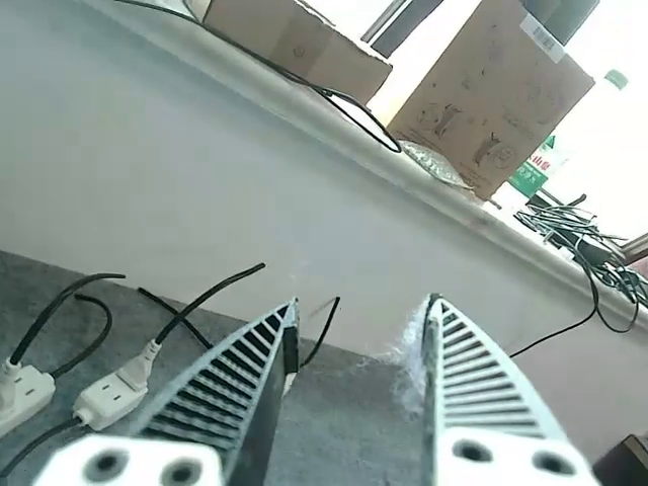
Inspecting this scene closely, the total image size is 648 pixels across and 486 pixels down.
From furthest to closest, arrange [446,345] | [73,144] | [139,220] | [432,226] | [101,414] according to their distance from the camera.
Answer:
[432,226]
[139,220]
[73,144]
[101,414]
[446,345]

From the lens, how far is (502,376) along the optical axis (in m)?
0.09

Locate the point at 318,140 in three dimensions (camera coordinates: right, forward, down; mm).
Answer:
(-5, 445, -100)

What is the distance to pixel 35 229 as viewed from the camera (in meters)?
0.42

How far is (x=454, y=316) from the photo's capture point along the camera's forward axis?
109 mm

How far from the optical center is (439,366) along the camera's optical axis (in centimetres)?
9.3

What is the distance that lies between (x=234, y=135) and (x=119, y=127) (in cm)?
9.6

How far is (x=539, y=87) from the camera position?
46.8cm

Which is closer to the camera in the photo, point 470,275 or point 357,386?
point 357,386

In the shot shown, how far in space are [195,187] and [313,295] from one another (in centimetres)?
20.4

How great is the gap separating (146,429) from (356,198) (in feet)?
1.41

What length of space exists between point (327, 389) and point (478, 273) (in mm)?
275

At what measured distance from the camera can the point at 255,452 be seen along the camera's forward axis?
0.309ft

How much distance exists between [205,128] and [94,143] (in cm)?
9.3

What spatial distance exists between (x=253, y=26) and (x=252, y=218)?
7.57 inches

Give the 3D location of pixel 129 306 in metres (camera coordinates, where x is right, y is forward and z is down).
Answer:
(-0.172, 0.405, 0.056)

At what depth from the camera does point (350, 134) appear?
447mm

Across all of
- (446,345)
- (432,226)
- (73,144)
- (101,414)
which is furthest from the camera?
(432,226)

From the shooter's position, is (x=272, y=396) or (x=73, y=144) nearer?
(x=272, y=396)

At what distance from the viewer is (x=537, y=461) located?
0.07 m

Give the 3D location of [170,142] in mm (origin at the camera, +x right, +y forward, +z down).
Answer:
(-138, 411, -90)

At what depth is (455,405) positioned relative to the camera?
84 millimetres

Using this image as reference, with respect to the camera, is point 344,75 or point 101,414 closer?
point 101,414
